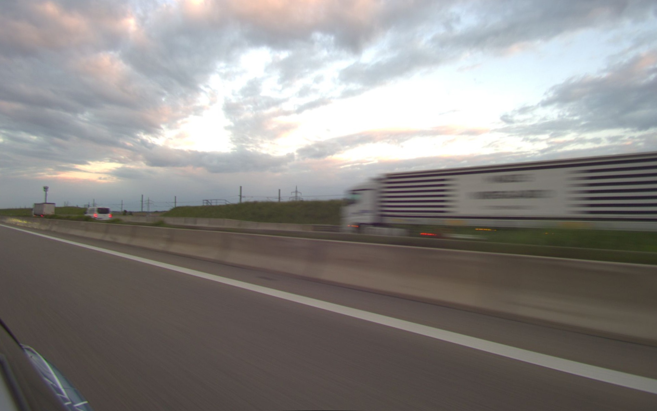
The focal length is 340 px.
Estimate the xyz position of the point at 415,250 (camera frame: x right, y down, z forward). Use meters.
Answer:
(1.52, 0.73, 5.60)

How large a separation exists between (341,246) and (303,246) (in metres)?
1.02

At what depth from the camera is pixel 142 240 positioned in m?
13.3

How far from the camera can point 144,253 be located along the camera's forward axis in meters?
12.0

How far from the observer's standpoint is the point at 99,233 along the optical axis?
1718 cm

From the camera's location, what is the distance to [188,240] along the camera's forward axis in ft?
35.6

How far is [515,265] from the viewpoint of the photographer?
15.2 ft

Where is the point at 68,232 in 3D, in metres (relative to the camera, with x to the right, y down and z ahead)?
(-15.77, 1.68, 21.13)

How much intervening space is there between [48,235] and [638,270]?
90.4 feet

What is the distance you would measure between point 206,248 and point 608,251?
9131 mm

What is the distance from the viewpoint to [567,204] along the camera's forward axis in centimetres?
1417

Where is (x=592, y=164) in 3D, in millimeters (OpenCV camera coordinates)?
(10768, -1532, 13646)

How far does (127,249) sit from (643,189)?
19596 millimetres

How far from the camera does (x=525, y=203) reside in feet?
49.8

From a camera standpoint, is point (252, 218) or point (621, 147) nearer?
point (621, 147)

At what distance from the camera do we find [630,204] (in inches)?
506

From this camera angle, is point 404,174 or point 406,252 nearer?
point 406,252

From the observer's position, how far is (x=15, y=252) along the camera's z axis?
1259cm

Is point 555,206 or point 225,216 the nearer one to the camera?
point 555,206

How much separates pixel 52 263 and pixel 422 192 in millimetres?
15864

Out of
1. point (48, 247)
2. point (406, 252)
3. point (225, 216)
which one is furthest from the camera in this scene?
point (225, 216)

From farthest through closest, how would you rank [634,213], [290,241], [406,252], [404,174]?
[404,174] → [634,213] → [290,241] → [406,252]

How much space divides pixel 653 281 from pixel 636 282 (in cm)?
14
